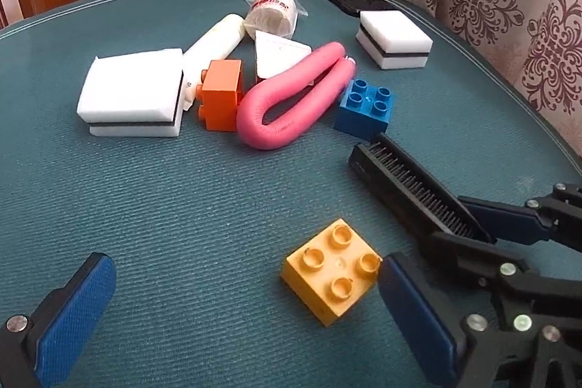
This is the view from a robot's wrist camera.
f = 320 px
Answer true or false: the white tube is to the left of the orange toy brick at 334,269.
true
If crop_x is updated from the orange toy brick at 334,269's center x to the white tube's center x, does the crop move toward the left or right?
left
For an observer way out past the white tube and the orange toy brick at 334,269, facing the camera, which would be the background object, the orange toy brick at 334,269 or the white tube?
the orange toy brick
